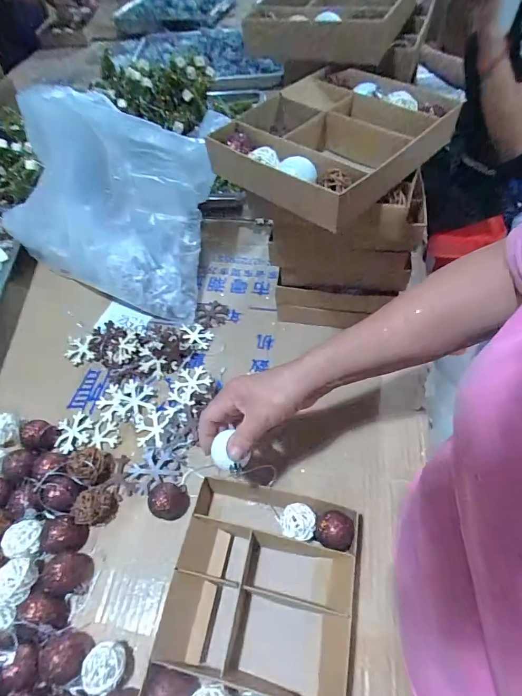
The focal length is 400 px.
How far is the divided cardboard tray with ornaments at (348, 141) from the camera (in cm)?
41.9
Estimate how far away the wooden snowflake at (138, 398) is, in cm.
52.1
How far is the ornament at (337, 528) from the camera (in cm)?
41.1
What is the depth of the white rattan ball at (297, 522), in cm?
42.2
